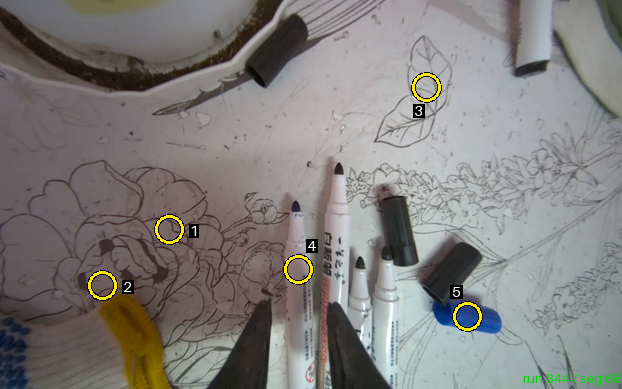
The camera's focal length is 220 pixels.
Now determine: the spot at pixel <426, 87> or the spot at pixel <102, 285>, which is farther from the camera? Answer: The spot at pixel <426, 87>, by depth.
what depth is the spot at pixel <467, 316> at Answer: Maybe 121 mm.
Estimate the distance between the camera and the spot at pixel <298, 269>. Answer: I'd estimate 111 mm.
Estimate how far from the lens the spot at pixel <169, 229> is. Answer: The camera is 111 mm from the spot at pixel <169, 229>.
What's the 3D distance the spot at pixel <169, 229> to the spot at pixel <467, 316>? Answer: That's roughly 166 mm.
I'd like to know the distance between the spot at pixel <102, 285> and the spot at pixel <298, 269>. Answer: Roughly 96 mm in a straight line.
